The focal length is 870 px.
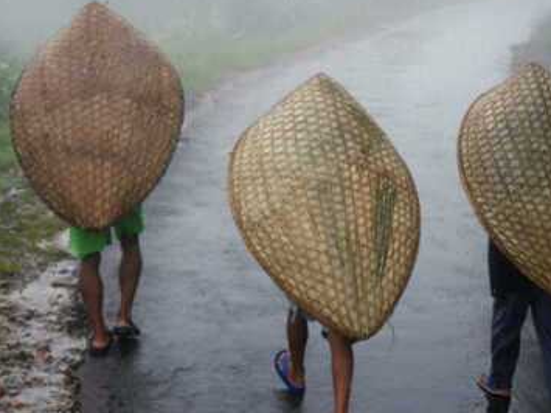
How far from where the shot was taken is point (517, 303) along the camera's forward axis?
412cm

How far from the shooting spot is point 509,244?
3.60m

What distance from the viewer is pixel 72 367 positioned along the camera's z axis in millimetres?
4665

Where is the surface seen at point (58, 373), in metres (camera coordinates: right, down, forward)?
(-1.11, 0.85, 4.60)

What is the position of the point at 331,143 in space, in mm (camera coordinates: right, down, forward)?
(244, -274, 3801)

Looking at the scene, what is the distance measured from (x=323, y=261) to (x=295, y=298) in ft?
0.62

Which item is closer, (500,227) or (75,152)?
(500,227)

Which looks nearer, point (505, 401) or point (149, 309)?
point (505, 401)

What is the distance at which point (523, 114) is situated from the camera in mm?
3829

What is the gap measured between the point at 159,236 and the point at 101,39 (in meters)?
2.37

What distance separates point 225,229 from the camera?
7222 millimetres

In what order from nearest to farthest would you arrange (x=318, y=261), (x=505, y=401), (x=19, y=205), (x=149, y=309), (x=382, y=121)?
(x=318, y=261) < (x=505, y=401) < (x=149, y=309) < (x=19, y=205) < (x=382, y=121)

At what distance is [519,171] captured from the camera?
12.1 feet

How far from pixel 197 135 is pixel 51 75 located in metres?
6.10

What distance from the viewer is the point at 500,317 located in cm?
421

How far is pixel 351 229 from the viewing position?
3.63 metres

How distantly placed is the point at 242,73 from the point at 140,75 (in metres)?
12.0

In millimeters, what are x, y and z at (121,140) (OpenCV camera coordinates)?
(-800, -346, 4637)

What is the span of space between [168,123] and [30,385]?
154 centimetres

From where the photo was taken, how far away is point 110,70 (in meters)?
4.81

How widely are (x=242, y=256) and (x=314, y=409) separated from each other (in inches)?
95.0

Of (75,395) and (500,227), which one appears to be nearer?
(500,227)

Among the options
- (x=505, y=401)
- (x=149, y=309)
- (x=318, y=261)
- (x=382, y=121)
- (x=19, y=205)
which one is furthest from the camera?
(x=382, y=121)
